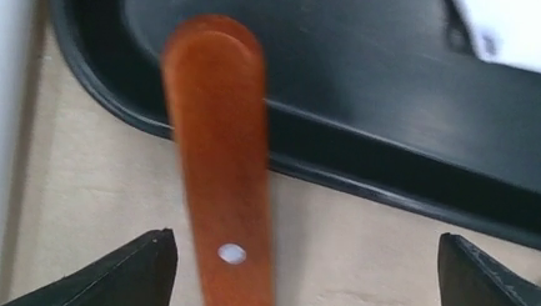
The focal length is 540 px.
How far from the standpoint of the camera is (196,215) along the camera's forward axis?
0.524 ft

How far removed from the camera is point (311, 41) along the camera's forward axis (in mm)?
182

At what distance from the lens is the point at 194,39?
0.14 m

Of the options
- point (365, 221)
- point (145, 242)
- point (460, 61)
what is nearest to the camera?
point (145, 242)

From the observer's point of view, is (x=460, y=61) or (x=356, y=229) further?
(x=356, y=229)

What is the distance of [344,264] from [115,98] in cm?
10.7

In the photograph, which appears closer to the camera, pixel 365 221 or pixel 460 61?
pixel 460 61

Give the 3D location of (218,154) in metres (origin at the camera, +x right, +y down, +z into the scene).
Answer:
(-0.014, 0.000, 0.150)

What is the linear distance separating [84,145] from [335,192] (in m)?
0.09

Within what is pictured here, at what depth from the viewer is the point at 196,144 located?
148 millimetres

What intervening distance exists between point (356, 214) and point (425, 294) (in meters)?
0.05

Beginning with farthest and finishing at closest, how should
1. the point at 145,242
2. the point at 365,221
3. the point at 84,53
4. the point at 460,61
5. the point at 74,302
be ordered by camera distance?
the point at 365,221 → the point at 460,61 → the point at 84,53 → the point at 145,242 → the point at 74,302

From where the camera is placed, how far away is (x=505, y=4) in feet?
0.55

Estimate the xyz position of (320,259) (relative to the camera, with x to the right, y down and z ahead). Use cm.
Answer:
(2.0, 4.2, 21.0)

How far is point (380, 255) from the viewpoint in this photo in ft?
0.69

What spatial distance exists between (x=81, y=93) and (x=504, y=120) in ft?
0.49

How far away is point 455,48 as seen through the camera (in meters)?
0.18

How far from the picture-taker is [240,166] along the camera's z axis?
15.3cm

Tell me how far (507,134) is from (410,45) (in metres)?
0.05

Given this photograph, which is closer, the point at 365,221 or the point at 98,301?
the point at 98,301

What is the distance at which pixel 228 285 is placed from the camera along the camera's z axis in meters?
0.17

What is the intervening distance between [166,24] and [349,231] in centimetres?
10.0

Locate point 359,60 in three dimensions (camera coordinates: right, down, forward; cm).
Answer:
(3.1, -3.2, 18.4)
